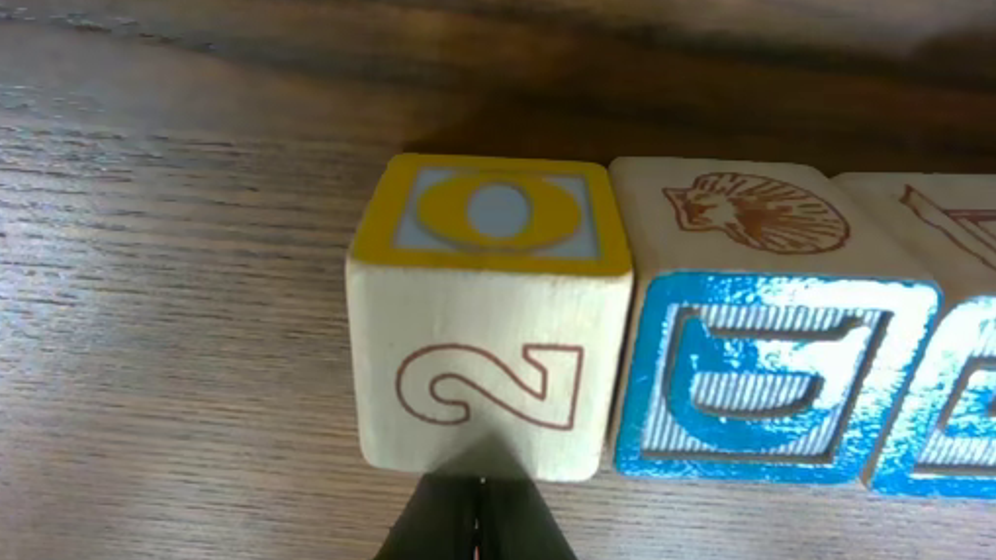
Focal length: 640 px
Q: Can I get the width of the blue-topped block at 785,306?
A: From the image, the width of the blue-topped block at 785,306 is estimated at 0.031 metres.
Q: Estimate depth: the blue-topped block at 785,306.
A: The camera sees the blue-topped block at 785,306 at a depth of 0.065 metres.
